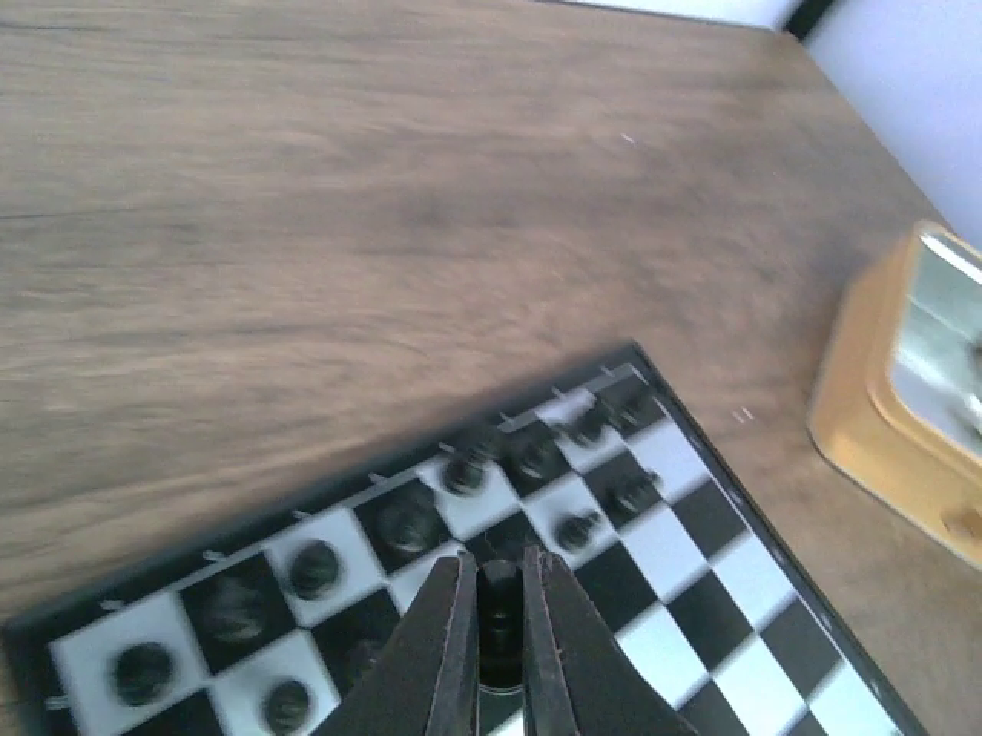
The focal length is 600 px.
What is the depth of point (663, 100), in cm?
48.5
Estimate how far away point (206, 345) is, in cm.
26.0
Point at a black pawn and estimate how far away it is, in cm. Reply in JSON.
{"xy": [144, 666], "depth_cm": 18.1}
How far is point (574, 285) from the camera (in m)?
0.347
